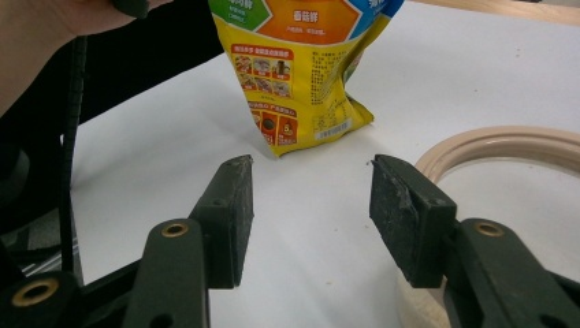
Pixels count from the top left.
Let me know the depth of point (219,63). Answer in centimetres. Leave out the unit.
42.9
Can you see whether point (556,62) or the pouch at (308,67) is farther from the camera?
point (556,62)
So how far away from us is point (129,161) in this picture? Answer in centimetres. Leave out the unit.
31.5
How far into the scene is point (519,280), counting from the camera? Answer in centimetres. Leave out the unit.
5.3
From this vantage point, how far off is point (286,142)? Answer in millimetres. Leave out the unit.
253
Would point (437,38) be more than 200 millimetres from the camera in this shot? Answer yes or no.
yes
